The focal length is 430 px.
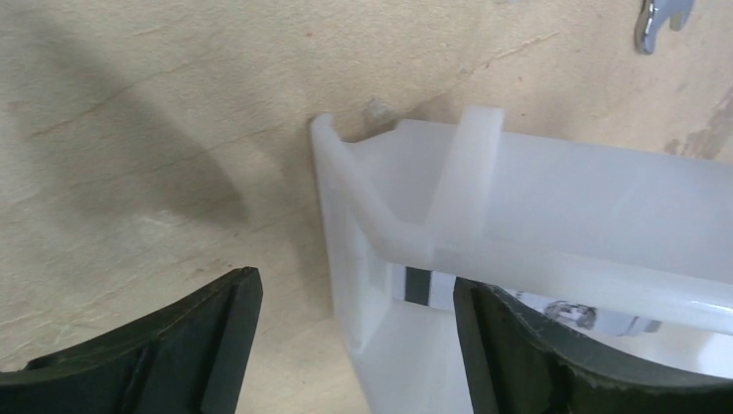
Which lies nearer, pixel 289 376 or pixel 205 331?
pixel 205 331

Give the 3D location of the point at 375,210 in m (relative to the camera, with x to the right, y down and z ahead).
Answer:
(0.003, 0.001, 0.113)

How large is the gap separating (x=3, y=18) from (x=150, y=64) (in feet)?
0.102

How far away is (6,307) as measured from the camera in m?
0.140

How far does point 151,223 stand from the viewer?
148mm

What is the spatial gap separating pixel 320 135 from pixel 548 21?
4.61 inches

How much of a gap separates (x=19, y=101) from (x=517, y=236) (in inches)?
5.19

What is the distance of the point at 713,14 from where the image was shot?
24.5 cm

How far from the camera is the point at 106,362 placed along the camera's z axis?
0.070 meters

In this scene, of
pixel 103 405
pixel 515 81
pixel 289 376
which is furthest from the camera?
pixel 289 376

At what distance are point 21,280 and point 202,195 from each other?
60 millimetres

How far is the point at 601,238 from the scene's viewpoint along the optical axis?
0.351ft

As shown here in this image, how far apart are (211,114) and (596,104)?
0.684 ft

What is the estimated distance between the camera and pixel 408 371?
0.167 metres

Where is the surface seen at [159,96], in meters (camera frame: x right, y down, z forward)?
(-0.061, -0.032, 0.126)

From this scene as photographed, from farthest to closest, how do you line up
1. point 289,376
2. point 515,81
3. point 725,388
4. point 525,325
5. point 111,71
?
point 289,376
point 515,81
point 111,71
point 525,325
point 725,388

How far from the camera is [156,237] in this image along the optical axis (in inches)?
5.99

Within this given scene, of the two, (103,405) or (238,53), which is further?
(238,53)

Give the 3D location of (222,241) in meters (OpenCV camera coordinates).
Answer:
(-0.055, 0.013, 0.167)

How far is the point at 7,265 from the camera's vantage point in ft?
0.434

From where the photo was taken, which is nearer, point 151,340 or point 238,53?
point 151,340

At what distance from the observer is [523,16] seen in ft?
0.576
